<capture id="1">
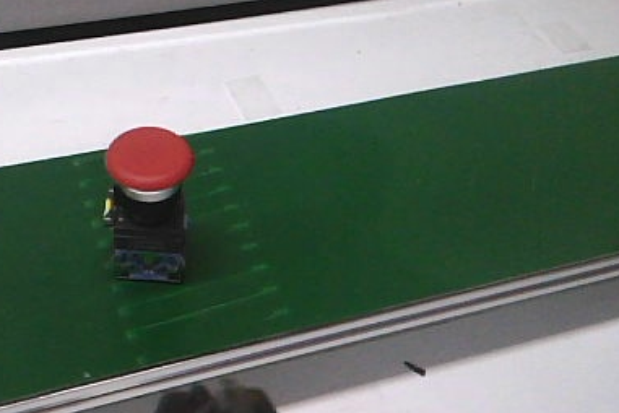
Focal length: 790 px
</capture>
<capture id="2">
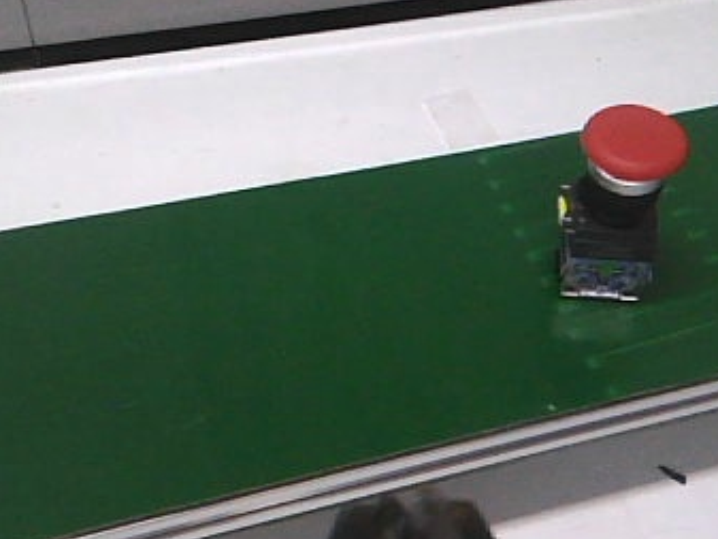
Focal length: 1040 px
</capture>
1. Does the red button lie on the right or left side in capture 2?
right
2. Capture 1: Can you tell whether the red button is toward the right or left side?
left
